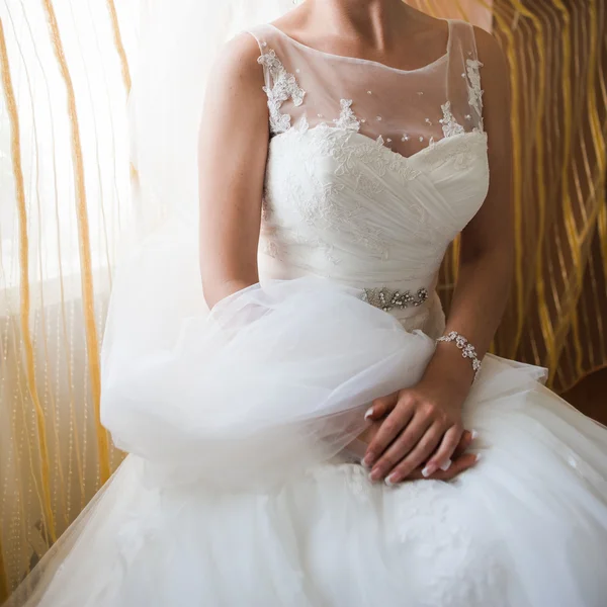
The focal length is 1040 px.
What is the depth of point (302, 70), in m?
1.281
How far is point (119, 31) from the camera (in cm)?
136.0
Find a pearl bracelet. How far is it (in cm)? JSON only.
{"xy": [463, 348], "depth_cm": 128.7}
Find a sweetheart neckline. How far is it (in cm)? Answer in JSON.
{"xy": [381, 143], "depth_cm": 125.9}
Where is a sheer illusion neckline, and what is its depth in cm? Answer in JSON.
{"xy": [369, 60], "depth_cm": 132.0}
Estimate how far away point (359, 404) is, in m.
1.151
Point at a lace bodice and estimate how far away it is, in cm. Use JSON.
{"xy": [371, 166], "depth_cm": 123.9}
